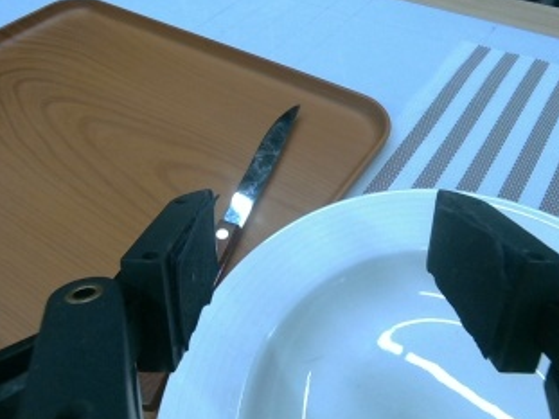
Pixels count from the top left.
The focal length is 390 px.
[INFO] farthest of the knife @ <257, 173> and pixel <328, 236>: the knife @ <257, 173>
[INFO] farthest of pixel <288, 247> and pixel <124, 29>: pixel <124, 29>
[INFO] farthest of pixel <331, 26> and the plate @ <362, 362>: pixel <331, 26>
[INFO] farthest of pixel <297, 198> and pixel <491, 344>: pixel <297, 198>
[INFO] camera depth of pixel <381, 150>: 25.6 centimetres
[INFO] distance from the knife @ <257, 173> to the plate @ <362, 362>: 12.5 centimetres
